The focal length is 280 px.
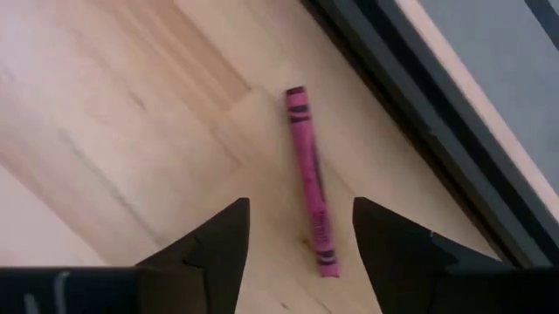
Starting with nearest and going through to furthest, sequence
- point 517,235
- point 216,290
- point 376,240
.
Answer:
point 216,290, point 376,240, point 517,235

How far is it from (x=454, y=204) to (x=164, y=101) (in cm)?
13.5

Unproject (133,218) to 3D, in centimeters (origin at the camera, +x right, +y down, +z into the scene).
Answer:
(-6.0, 2.5, 11.6)

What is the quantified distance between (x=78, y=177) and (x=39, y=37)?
56mm

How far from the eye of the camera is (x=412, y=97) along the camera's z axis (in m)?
0.104

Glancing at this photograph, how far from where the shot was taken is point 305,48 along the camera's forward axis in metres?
0.118

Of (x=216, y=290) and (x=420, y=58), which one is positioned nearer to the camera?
(x=216, y=290)

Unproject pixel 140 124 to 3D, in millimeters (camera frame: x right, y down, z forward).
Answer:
(-56, -14, 114)

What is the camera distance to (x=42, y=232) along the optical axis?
114mm

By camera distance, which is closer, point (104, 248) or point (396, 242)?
point (396, 242)

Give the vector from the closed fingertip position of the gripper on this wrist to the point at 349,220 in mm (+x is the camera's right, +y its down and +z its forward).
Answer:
(21, 9, 16)

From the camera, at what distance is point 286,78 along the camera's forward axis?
0.118 meters

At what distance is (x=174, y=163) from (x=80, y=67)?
52 millimetres

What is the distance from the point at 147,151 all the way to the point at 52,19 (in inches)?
2.41

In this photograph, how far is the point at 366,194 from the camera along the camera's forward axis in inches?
4.91

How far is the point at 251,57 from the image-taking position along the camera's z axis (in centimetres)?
11.6

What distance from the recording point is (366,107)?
12.2cm

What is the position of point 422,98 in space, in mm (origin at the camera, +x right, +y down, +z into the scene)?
(53, -22, 104)

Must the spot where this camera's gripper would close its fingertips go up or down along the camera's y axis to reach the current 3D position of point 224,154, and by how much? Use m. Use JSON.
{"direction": "up", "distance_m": 0.020}

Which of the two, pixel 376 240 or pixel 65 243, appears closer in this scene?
pixel 376 240

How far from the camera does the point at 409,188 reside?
4.98 inches

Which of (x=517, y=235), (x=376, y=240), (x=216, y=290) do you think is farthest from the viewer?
(x=517, y=235)

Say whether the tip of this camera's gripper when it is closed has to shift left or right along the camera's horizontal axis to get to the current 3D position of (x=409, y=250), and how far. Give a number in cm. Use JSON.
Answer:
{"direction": "right", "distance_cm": 2.2}

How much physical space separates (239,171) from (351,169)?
48mm

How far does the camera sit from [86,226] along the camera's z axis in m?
0.115

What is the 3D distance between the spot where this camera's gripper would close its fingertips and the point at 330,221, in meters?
0.021
